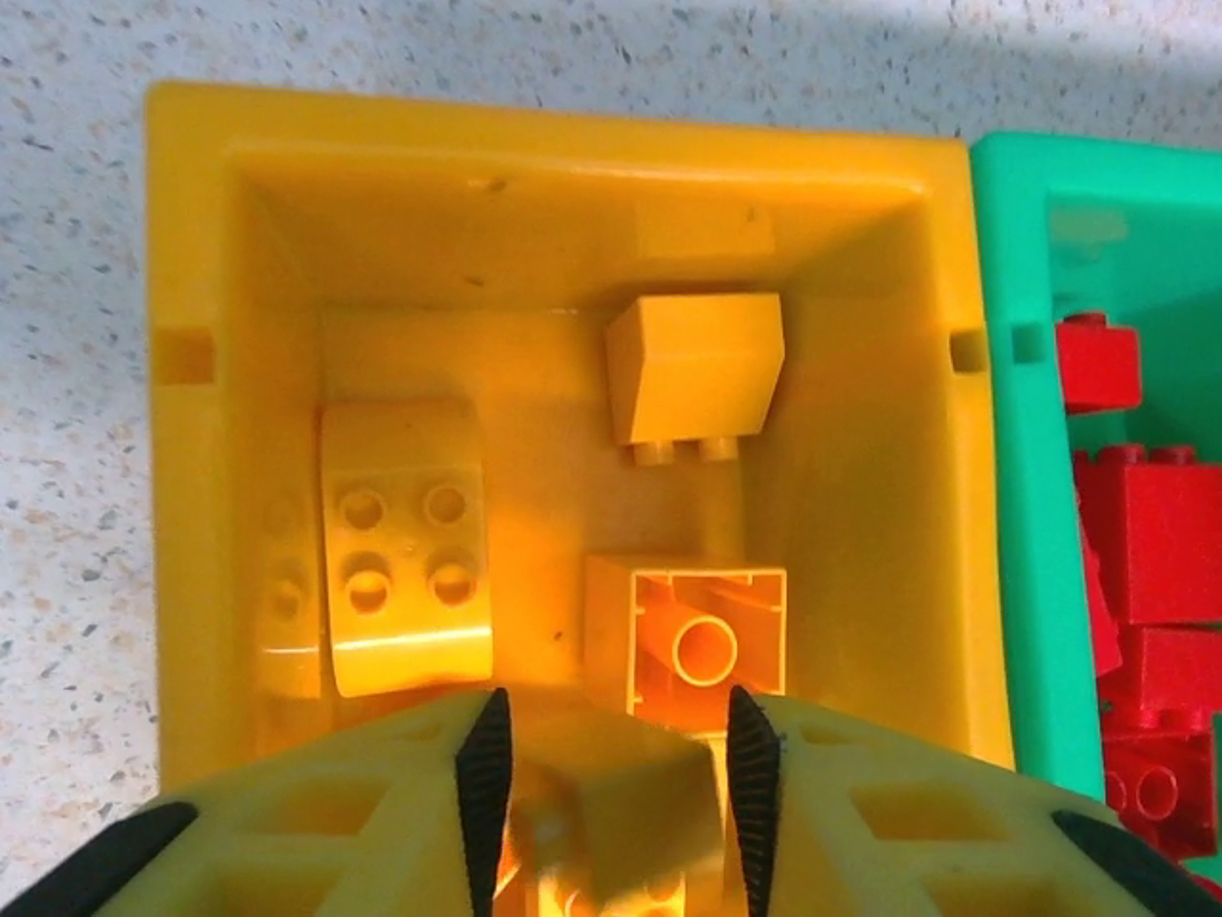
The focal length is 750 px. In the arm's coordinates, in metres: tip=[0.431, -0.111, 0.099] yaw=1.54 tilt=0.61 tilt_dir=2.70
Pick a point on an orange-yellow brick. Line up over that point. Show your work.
Orange-yellow brick: pixel (608, 803)
Going straight down, the gripper lands at: (528, 633)
Error right in the picture ~ -0.002 m
Error up in the picture ~ -0.009 m
Picture right, in the arm's axes = (cos(yaw), sin(yaw)) = (cos(1.54), sin(1.54)) = (0.031, 1.000)
Picture up, in the arm's axes = (-sin(yaw), cos(yaw)) = (-1.000, 0.031)
Move = error right * picture right + error up * picture up = -0.002 * (0.031, 1.000) + (-0.009) * (-1.000, 0.031) = (0.009, -0.002) m
Goal = tip + move = (0.431, -0.111) + (0.009, -0.002) = (0.440, -0.113) m
Distance to move = sqrt(0.009**2 + (-0.002)**2) = 0.009 m
Lined up before moving (within 0.02 m)? 0.009 < 0.02, so yes
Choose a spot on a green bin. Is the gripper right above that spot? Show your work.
Green bin: pixel (1022, 478)
Going straight down, the gripper lands at: (528, 633)
Error right in the picture ~ 0.066 m
Error up in the picture ~ 0.033 m
Picture right, in the arm's axes = (cos(yaw), sin(yaw)) = (cos(1.54), sin(1.54)) = (0.031, 1.000)
Picture up, in the arm's axes = (-sin(yaw), cos(yaw)) = (-1.000, 0.031)
Move = error right * picture right + error up * picture up = 0.066 * (0.031, 1.000) + 0.033 * (-1.000, 0.031) = (-0.031, 0.067) m
Goal = tip + move = (0.431, -0.111) + (-0.031, 0.067) = (0.400, -0.044) m
Distance to move = sqrt((-0.031)**2 + 0.067**2) = 0.074 m
Lined up (within 0.02 m)? 0.074 >= 0.02, so no
